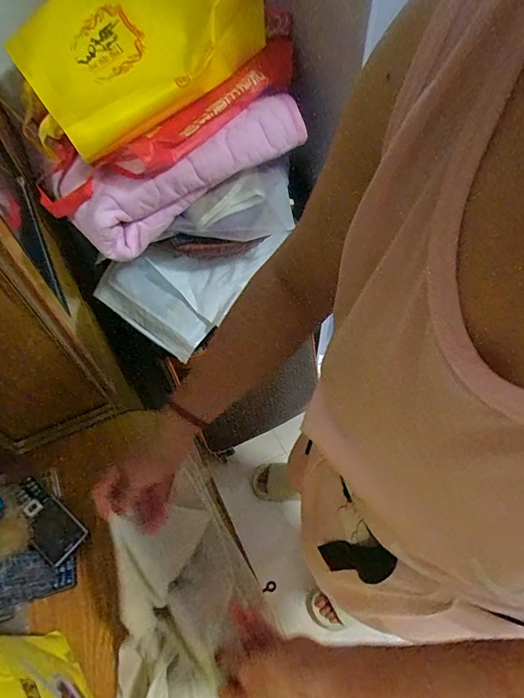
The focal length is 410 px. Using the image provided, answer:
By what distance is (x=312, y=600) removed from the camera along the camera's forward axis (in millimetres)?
1066

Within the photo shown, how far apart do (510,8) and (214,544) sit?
1.871 ft

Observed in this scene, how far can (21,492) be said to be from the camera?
0.547 meters

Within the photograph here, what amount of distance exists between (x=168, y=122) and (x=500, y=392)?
2.329ft

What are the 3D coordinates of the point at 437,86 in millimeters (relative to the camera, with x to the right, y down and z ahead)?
(79, -117, 183)

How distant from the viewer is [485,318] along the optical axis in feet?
0.631

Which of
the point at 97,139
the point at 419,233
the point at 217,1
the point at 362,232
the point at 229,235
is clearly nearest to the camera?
the point at 419,233

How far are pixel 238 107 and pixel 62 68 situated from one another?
0.304 metres

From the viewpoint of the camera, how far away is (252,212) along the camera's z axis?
776 mm

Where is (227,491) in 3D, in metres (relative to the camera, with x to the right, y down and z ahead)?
(-0.120, 0.491, 1.408)

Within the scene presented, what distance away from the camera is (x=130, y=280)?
89.1 centimetres

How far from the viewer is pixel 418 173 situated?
0.658ft

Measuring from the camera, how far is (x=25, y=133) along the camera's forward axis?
29.20 inches

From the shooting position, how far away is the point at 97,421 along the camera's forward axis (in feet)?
2.215

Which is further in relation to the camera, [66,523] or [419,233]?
[66,523]

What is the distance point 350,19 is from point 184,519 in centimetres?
95.0

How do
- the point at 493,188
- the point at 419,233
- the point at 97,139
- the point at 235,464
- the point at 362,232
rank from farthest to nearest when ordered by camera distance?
the point at 235,464, the point at 97,139, the point at 362,232, the point at 419,233, the point at 493,188

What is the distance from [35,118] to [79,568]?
74.9cm

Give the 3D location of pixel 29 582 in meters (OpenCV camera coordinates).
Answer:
(-0.283, 0.283, 0.496)

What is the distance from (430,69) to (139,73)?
0.679 m

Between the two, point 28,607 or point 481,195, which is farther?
point 28,607

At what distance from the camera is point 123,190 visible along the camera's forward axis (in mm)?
681

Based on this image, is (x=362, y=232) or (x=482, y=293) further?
(x=362, y=232)
